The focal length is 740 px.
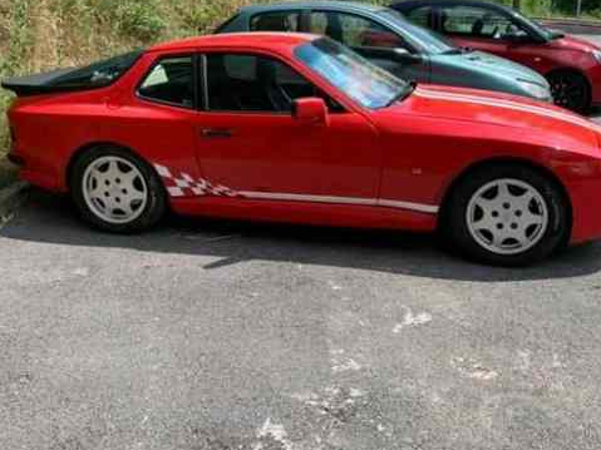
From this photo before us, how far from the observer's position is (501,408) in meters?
3.12

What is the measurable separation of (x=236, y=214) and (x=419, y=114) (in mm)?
1395

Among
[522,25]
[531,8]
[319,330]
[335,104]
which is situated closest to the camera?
[319,330]

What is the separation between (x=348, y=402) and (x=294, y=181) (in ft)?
6.30

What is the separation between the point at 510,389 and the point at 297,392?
3.08 feet

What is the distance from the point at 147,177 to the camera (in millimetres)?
5126

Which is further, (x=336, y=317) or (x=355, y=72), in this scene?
(x=355, y=72)

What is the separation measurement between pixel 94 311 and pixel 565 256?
2881 millimetres

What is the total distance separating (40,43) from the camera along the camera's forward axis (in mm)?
9169

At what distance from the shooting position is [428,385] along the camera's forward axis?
3.31 metres

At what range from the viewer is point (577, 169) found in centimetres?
434

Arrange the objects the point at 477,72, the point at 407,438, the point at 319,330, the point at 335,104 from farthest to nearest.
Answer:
the point at 477,72
the point at 335,104
the point at 319,330
the point at 407,438

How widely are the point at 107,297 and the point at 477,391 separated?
2.16 m

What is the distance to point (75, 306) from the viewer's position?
417cm

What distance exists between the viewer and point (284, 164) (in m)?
4.76

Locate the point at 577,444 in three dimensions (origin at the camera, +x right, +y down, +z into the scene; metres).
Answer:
(1.08, 0.86, 2.87)

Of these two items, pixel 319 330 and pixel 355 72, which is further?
pixel 355 72

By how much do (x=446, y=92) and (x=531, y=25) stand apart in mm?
4803

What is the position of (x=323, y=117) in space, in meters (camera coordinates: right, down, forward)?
(0.14, -0.67, 4.58)

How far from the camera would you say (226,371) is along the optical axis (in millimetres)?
3457

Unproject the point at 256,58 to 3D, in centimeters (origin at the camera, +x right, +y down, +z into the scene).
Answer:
(-29, -110, 491)

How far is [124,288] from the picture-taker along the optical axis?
14.4 feet

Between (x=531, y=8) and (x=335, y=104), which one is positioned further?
(x=531, y=8)
